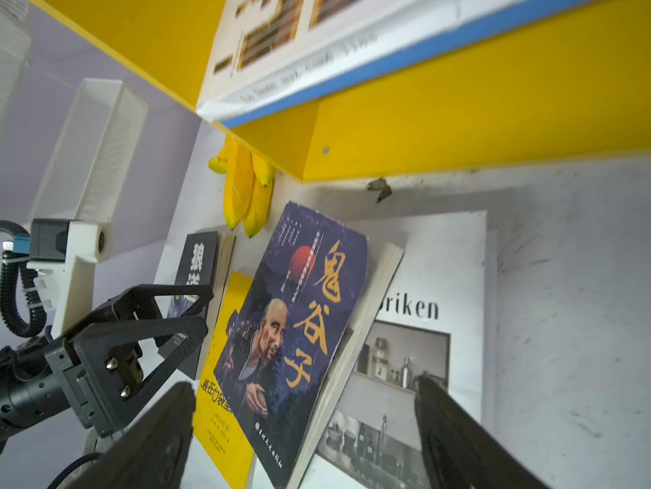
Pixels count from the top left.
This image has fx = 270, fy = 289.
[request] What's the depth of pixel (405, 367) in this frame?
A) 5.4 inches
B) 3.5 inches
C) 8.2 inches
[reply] C) 8.2 inches
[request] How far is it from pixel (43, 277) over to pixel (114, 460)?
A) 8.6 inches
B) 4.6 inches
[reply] A) 8.6 inches
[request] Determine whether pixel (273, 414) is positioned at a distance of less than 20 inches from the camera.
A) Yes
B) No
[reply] A) Yes
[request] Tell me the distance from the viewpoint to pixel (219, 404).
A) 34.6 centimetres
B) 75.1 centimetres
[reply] A) 34.6 centimetres
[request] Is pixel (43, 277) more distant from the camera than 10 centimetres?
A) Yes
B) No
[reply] A) Yes
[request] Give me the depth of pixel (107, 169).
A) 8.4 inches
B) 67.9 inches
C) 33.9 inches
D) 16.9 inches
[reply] D) 16.9 inches
